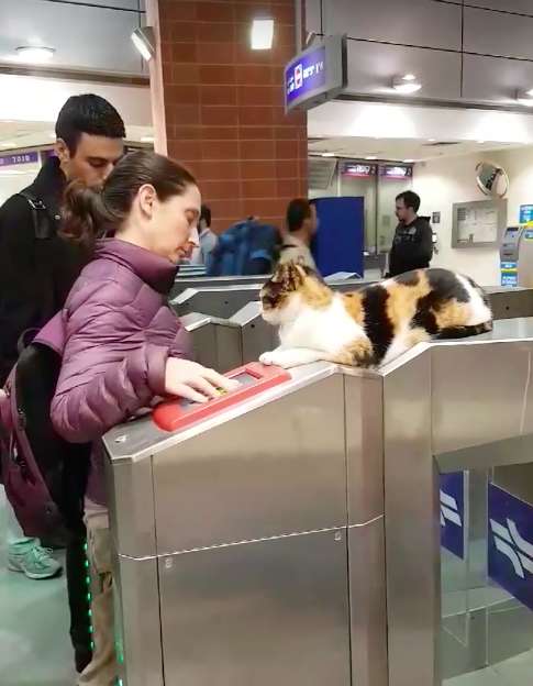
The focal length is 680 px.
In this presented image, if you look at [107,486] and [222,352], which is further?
[222,352]

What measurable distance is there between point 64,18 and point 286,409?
5182mm

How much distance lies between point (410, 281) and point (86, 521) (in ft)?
2.34

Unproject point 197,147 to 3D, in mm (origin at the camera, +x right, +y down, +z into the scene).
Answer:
(-461, -1298, 4523)

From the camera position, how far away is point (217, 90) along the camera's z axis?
4488 mm

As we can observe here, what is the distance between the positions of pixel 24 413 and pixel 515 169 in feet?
30.1

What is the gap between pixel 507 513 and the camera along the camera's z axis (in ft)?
5.47

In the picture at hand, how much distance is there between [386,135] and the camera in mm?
6641

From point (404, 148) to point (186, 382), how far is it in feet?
26.6

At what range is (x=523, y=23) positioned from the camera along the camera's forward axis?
261 inches

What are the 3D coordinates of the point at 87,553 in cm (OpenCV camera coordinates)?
(-34, 40, 128)

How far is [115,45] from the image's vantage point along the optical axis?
5.35 metres

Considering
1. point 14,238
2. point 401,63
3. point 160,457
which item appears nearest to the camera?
point 160,457

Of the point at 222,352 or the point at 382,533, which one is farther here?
the point at 222,352

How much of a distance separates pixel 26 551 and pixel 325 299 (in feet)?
5.60

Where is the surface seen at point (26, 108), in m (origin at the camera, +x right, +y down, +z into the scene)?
(-1.85, -1.81, 5.24)

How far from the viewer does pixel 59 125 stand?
150 cm

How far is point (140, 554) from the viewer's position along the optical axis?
842 millimetres

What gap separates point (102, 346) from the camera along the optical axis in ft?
3.12

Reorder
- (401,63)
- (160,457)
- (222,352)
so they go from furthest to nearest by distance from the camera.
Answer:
(401,63) > (222,352) > (160,457)

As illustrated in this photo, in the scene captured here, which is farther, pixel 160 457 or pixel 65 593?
pixel 65 593

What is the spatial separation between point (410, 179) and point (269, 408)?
9984mm

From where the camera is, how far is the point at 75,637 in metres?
1.47
